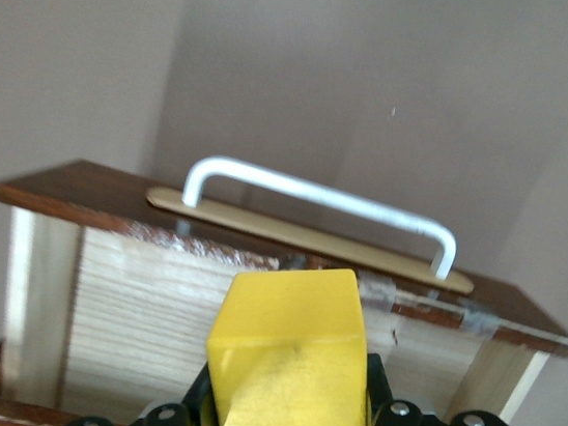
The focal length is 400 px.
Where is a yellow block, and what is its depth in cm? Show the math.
Position in the image: (287, 365)
Edge pixels: (210, 366), (367, 363)
Apparent span = sqrt((367 - 210)**2 + (366 - 363)**2) = 157 px
Real span ~ 4.8 cm
Depth = focal length * real span / apparent span = 400 * 4.8 / 157 = 12.2 cm
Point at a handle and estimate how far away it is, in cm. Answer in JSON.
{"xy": [318, 199], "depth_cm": 23.2}
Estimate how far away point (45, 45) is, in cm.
32.5
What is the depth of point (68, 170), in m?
0.228
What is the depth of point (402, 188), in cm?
38.1
